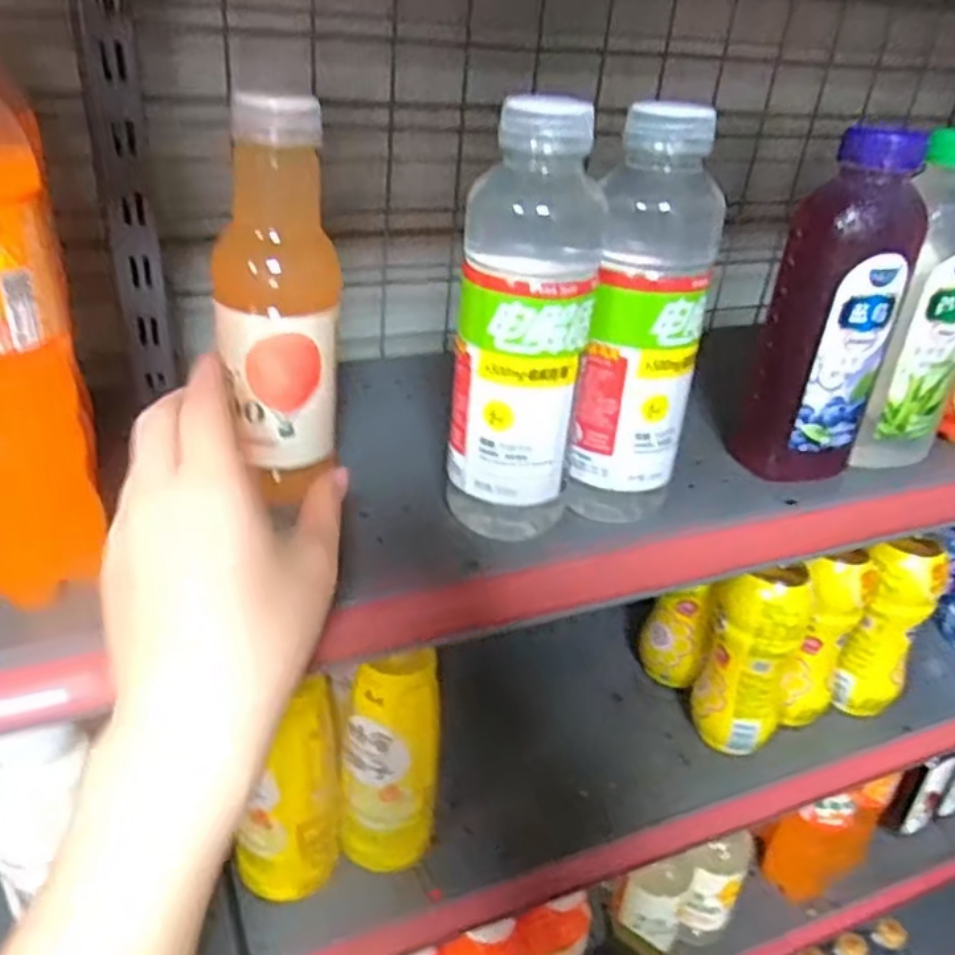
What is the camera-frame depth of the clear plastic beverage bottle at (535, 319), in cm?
39.8
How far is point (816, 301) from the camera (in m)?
0.446
